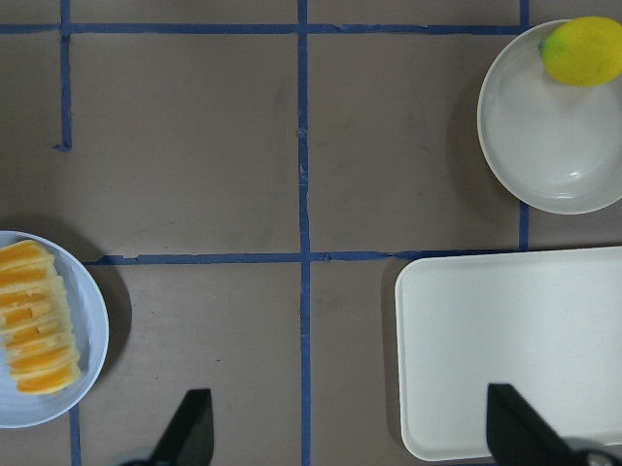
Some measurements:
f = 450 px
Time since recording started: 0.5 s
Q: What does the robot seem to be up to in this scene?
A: It seems to be set up for picking up and moving food-like items among the dishes, though no move is under way yet.
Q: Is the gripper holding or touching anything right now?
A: Nothing, as far as I can see.
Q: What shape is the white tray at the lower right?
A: It is a rectangle with rounded corners.
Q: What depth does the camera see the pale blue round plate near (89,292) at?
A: About 45.6 cm.
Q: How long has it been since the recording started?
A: It has been 0.5 s since the recording started.
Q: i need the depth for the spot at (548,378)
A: About 48.6 cm.
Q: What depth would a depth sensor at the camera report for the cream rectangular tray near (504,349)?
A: About 48.3 cm.
